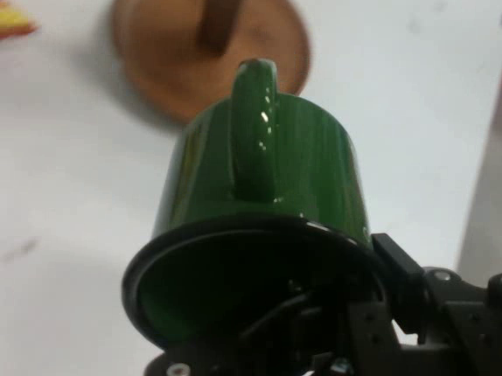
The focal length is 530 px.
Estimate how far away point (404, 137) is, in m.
0.428
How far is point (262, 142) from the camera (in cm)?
13.0
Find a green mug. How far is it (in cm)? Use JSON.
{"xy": [261, 223], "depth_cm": 13.0}
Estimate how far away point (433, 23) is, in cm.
47.7
